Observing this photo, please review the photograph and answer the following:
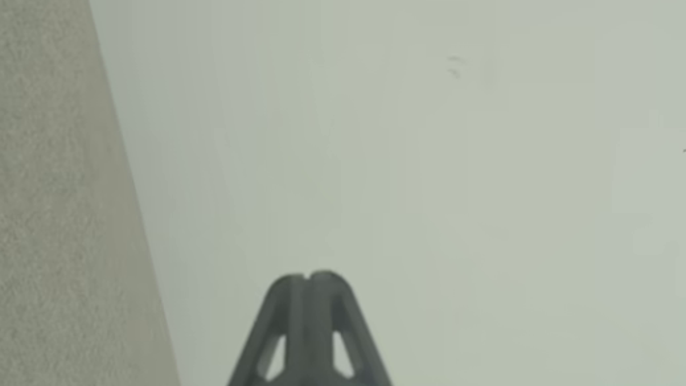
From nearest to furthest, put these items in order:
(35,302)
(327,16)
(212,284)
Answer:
1. (35,302)
2. (327,16)
3. (212,284)

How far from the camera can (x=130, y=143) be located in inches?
24.90

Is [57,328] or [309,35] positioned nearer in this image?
[57,328]

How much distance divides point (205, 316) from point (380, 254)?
21.4 centimetres

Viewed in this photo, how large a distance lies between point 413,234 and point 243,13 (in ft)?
0.923

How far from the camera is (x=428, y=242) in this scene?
70.2 centimetres

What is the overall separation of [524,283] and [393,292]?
0.149m

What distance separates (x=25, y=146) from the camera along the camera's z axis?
27.9 centimetres

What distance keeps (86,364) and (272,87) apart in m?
0.351

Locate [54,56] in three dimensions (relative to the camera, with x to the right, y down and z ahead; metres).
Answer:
(-0.140, -0.067, 0.321)

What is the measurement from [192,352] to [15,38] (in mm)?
549

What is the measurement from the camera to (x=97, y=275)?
0.346m

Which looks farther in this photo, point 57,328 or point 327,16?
point 327,16

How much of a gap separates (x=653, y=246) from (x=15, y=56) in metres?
0.662

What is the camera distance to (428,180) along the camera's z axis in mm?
667

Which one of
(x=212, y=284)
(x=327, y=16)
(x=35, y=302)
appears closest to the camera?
(x=35, y=302)

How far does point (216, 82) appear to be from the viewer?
23.95 inches

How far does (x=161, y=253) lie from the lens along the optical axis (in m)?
0.693

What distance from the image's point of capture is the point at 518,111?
2.085 feet

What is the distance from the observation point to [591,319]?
76.3 cm

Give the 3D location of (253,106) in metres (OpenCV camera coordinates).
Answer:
(-0.085, -0.082, 0.621)

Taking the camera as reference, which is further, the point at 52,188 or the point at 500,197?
the point at 500,197

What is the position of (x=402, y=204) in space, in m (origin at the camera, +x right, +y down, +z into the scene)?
(0.061, 0.011, 0.678)
